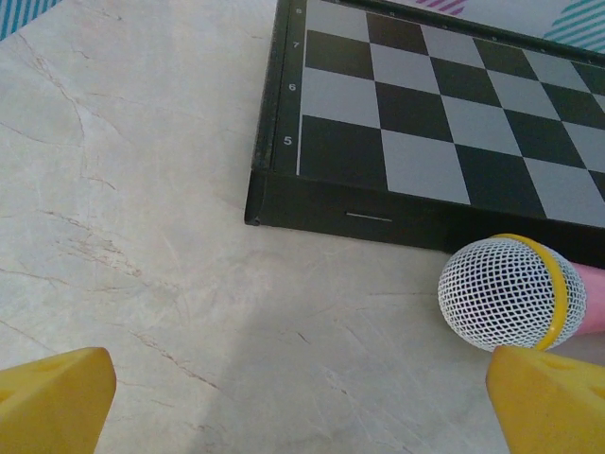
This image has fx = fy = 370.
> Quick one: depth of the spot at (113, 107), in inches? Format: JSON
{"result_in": 8.4}
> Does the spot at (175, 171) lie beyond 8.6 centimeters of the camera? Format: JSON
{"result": true}
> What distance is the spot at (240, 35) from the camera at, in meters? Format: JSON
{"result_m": 0.280}
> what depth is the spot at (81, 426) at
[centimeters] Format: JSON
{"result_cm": 8.1}
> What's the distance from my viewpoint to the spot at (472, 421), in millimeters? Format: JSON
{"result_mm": 155}
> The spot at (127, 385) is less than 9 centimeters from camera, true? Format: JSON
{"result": false}
